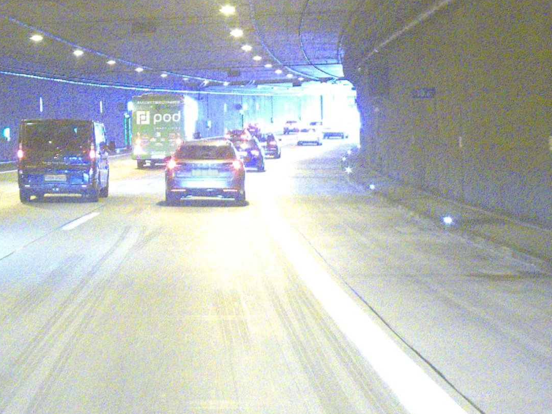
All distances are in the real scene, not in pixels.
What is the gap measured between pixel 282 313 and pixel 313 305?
738 millimetres

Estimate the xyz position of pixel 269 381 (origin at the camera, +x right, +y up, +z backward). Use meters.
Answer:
(-0.04, -1.09, -11.03)

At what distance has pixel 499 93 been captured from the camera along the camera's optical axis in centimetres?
3175

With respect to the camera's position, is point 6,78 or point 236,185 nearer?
point 236,185

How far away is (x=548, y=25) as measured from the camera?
26390 mm

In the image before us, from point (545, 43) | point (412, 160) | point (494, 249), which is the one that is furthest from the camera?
point (412, 160)

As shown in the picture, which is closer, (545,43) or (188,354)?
(188,354)

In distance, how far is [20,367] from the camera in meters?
11.6

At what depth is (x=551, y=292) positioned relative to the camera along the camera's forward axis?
1788 centimetres

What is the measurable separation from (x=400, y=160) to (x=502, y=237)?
31990mm

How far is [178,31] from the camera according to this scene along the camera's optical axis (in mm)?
61463

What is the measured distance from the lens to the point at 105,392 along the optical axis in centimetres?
1051

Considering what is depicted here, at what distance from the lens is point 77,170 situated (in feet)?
130

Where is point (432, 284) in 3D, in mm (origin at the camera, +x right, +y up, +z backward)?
(1648, -809, -18665)

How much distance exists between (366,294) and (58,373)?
20.9 ft

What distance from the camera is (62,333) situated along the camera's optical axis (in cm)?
1363

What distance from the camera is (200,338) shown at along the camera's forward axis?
13.3 m

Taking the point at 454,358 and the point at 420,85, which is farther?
the point at 420,85

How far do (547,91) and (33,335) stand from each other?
14597 mm

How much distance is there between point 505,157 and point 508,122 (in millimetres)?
934

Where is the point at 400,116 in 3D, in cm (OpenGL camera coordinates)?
(398, 290, -5674)

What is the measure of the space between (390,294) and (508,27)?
1356 centimetres

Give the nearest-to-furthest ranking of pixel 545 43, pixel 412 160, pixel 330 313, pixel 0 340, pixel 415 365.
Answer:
pixel 415 365 → pixel 0 340 → pixel 330 313 → pixel 545 43 → pixel 412 160
